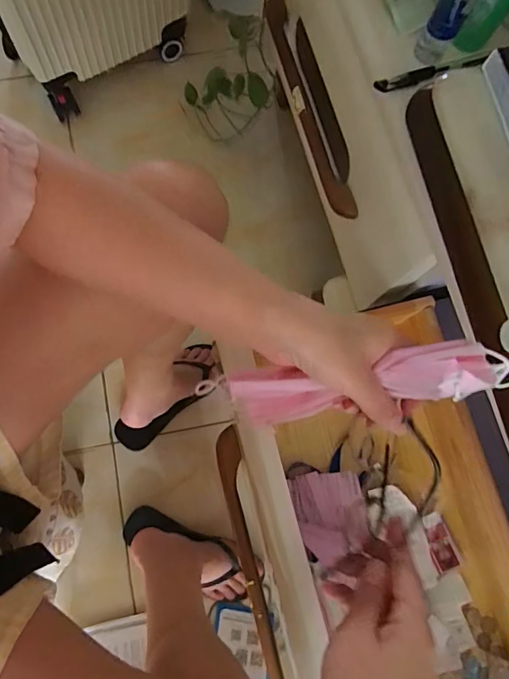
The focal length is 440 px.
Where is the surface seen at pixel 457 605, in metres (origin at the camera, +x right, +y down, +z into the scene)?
(0.237, 0.319, 0.538)

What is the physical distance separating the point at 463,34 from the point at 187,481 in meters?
0.730

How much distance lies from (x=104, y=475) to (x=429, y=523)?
20.27 inches

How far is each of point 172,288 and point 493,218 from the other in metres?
0.277

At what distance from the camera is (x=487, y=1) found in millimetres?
467

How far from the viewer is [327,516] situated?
0.531m

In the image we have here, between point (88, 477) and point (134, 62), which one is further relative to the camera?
point (134, 62)

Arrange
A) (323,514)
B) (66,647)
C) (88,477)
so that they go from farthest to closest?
(88,477) > (323,514) > (66,647)

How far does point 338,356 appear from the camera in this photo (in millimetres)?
306

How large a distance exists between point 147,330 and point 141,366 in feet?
0.612

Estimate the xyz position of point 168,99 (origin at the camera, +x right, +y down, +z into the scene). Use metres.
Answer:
(-0.185, -0.492, 0.897)

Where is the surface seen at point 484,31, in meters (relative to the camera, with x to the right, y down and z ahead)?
(0.235, -0.320, 0.490)

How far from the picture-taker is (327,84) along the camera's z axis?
2.474 ft

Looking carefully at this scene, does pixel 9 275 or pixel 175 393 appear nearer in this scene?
pixel 9 275

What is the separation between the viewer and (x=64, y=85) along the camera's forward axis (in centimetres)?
80.2

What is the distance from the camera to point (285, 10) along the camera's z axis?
683 mm

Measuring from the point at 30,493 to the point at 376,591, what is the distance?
1.153 ft

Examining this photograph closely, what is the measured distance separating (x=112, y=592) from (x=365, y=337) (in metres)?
0.645

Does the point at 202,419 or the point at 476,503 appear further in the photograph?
the point at 202,419

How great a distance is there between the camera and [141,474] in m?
0.765

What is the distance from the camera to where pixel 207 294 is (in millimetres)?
297

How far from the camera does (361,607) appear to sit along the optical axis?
29.6 centimetres

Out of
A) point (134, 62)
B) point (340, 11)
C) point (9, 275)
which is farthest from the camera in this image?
point (134, 62)
